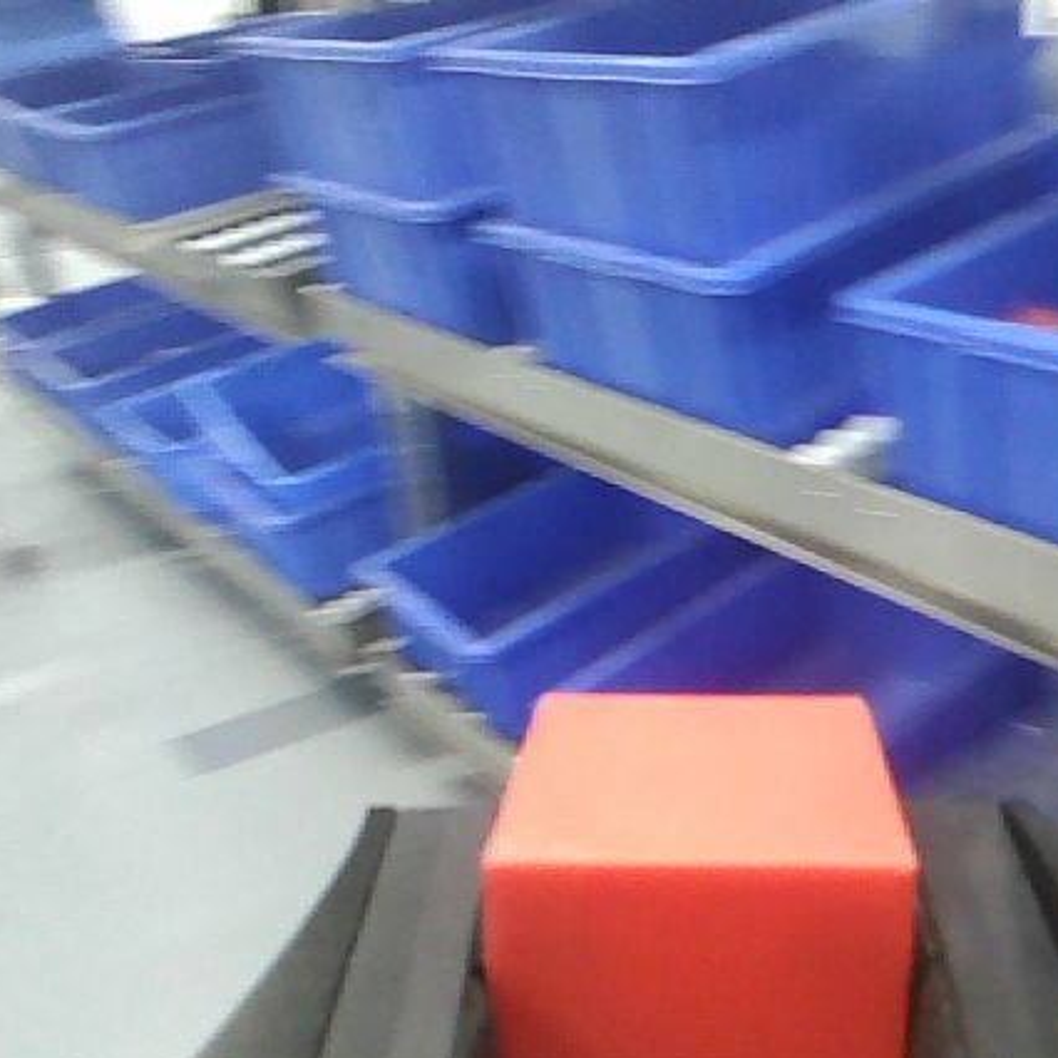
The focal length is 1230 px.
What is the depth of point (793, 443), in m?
1.07
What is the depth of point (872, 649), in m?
1.56
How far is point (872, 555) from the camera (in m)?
0.98
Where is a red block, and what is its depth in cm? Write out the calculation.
Position in the image: (704, 858)
Edge pixels: (485, 943), (912, 943)
Span in the image = 912 - 485 = 427 px
Physical span ~ 3.3 cm
Depth = focal length * physical span / span in the image = 1230 * 3.3 / 427 = 9.5 cm
